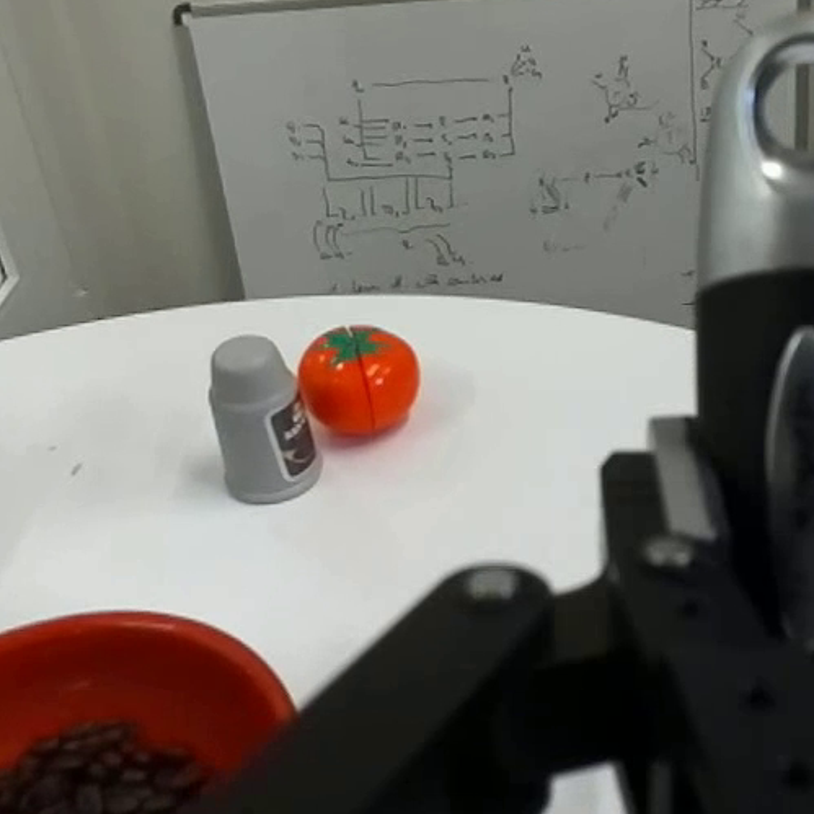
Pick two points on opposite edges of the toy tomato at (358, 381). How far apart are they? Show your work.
Real size ≈ 5.4 cm
Opposite edges: (358, 325), (358, 434)
Size in the image = 434 - 325 = 109 px
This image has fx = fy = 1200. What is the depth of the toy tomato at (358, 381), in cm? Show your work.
Depth = focal length * real size / size in the image = 1200 * 5.4 / 109 = 59.4 cm
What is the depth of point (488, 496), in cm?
55.6
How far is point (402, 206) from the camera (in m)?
2.06
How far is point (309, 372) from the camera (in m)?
0.58
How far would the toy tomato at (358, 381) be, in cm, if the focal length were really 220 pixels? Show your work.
Depth = focal length * real size / size in the image = 220 * 5.4 / 109 = 10.9 cm
